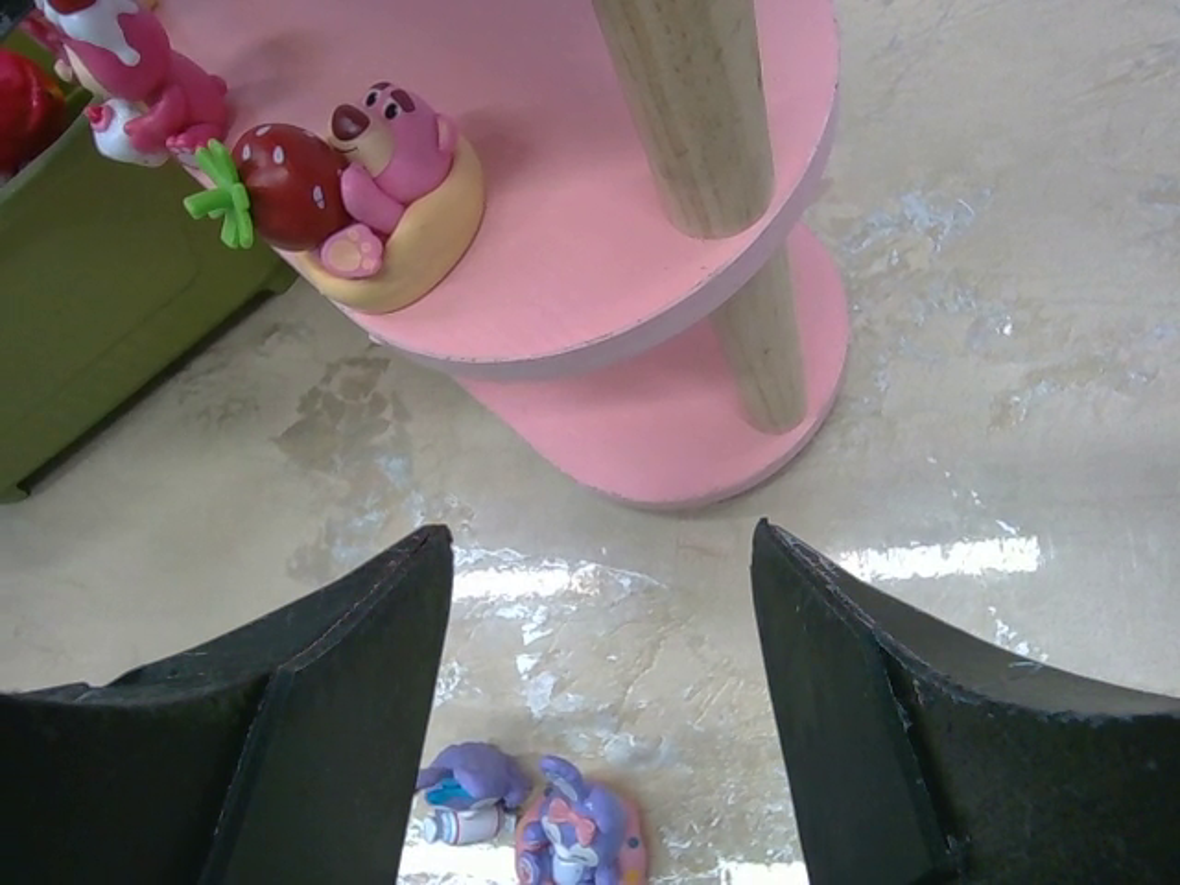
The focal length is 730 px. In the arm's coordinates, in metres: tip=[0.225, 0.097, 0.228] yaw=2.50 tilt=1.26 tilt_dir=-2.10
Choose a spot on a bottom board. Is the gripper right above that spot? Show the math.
Bottom board: pixel (653, 432)
Going straight down, the gripper lands at: (748, 649)
Error right in the image ≈ -0.035 m
Error up in the image ≈ 0.101 m
Image right, in the arm's axes = (cos(yaw), sin(yaw)) = (cos(2.50), sin(2.50)) = (-0.801, 0.598)
Image up, in the arm's axes = (-sin(yaw), cos(yaw)) = (-0.598, -0.801)
Move = error right × image right + error up × image up = -0.035 × (-0.801, 0.598) + 0.101 × (-0.598, -0.801) = (-0.032, -0.102) m
Target = tip + move = (0.225, 0.097) + (-0.032, -0.102) = (0.193, -0.005) m
Distance to move = √((-0.032)² + (-0.102)²) = 0.107 m
Lined up (within 0.02 m)? 0.107 ≥ 0.02, so no
